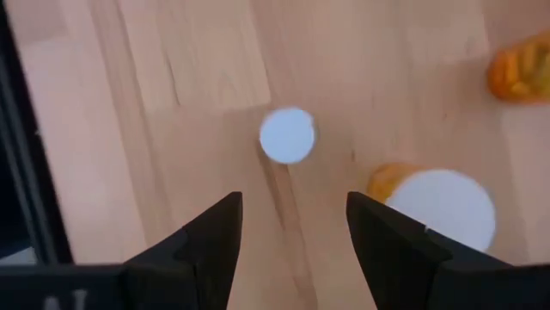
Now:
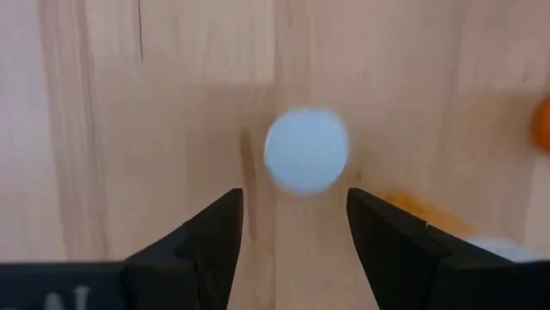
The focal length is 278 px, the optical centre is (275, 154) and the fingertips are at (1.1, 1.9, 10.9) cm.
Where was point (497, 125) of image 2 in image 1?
[457, 90]
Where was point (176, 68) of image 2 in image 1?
[202, 106]
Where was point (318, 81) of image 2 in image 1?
[303, 91]
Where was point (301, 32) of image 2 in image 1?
[282, 60]
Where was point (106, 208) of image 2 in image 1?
[171, 215]
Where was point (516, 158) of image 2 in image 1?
[484, 113]
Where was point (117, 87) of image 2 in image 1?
[165, 129]
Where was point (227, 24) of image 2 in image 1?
[231, 68]
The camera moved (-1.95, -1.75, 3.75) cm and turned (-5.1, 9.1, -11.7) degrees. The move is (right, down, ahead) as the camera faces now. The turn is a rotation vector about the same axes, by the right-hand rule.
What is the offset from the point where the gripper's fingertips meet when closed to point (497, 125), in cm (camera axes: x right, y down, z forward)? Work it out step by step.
In image 1: (457, 90)
Lens distortion: small
Without the rotation = (457, 90) rotated by (5.1, -9.1, 11.7) degrees = (413, 102)
Shift in x = 413 − 497 = -84 px
Pixels from centre = 413 − 275 = 138 px
Depth = (focal length × move right − pixels from centre × move ahead) / shift = (278 × (-1.95) − 138 × 3.75) / (-84) = (-542.1 − 517.5) / (-84) = -1059.6 / (-84) = 12.6 cm
Right of the camera ≈ 10.2 cm
Down from the camera ≈ -1.4 cm
Offset = (right, down, depth) − fingertips = (10.2, -1.4, 12.6) − (1.1, 1.9, 10.9) = (9.1, -3.3, 1.7) cm
Is that point where the fingertips would close? no
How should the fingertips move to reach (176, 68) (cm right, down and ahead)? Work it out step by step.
In image 1: (202, 106)
Lens distortion: small
Without the rotation = (202, 106) rotated by (5.1, -9.1, 11.7) degrees = (165, 57)
Shift in x = 165 − 176 = -11 px
Pixels from centre = 165 − 275 = -110 px
Depth = (focal length × move right − pixels from centre × move ahead) / shift = (278 × (-1.95) − (-110) × 3.75) / (-11) = (-542.1 − (-412.5)) / (-11) = -129.6 / (-11) = 11.8 cm
Right of the camera = (x − centre x) × depth / focal length = (176 − 275) × 11.8 / 278 = -4.2 cm
Down from the camera = (y − centre y) × depth / focal length = (68 − 154) × 11.8 / 278 = -3.7 cm
Offset = (right, down, depth) − fingertips = (-4.2, -3.7, 11.8) − (1.1, 1.9, 10.9) = (-5.3, -5.6, 0.9) cm
Is that point where the fingertips would close? no
